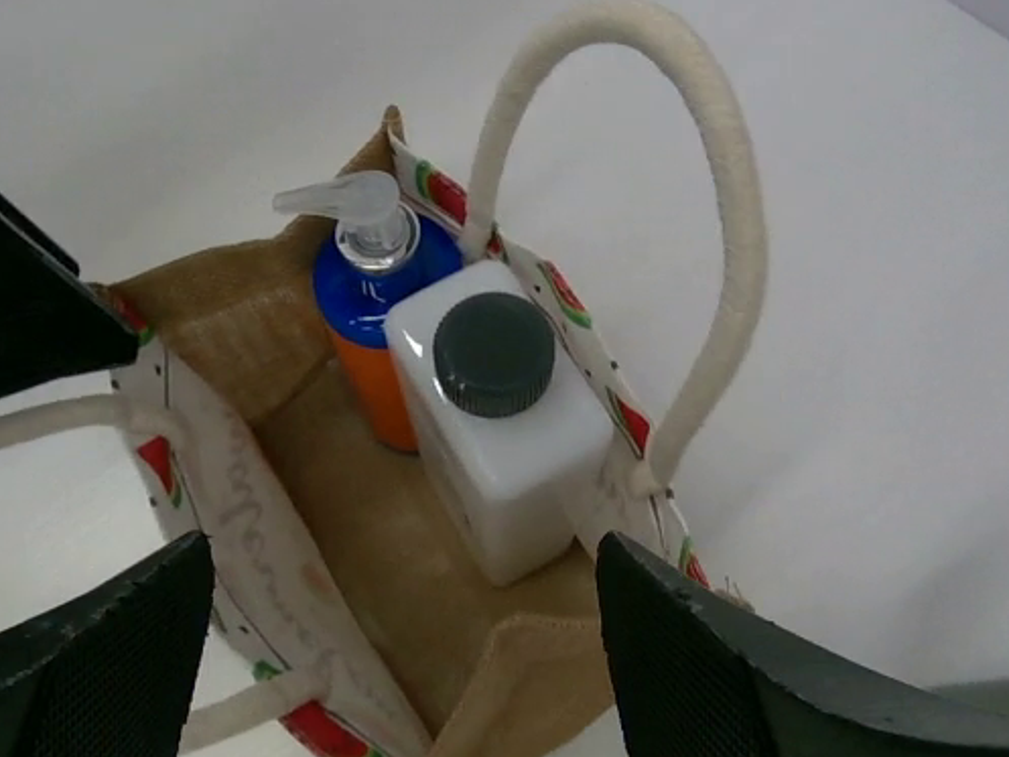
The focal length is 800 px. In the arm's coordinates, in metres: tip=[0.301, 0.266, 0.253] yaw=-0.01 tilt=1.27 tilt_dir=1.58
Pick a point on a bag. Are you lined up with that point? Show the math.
Bag: at (366, 526)
Going straight down, the gripper lands at: (441, 679)
Error right in the picture ≈ -0.037 m
Error up in the picture ≈ 0.073 m
Picture right, in the arm's axes = (cos(yaw), sin(yaw)) = (cos(-0.01), sin(-0.01)) = (1.000, -0.010)
Picture up, in the arm's axes = (-sin(yaw), cos(yaw)) = (0.010, 1.000)
Move = error right × picture right + error up × picture up = -0.037 × (1.000, -0.010) + 0.073 × (0.010, 1.000) = (-0.036, 0.073) m
New position = tip + move = (0.301, 0.266) + (-0.036, 0.073) = (0.265, 0.339) m
Distance to move = √((-0.036)² + 0.073²) = 0.081 m
Lined up (within 0.02 m)? 0.081 ≥ 0.02, so no
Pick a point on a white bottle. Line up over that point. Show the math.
White bottle: at (510, 423)
Going straight down, the gripper lands at: (441, 679)
Error right in the picture ≈ 0.025 m
Error up in the picture ≈ 0.057 m
Picture right, in the arm's axes = (cos(yaw), sin(yaw)) = (cos(-0.01), sin(-0.01)) = (1.000, -0.010)
Picture up, in the arm's axes = (-sin(yaw), cos(yaw)) = (0.010, 1.000)
Move = error right × picture right + error up × picture up = 0.025 × (1.000, -0.010) + 0.057 × (0.010, 1.000) = (0.026, 0.057) m
New position = tip + move = (0.301, 0.266) + (0.026, 0.057) = (0.327, 0.323) m
Distance to move = √(0.026² + 0.057²) = 0.063 m
Lined up before the move (within 0.02 m)? 0.063 ≥ 0.02, so no
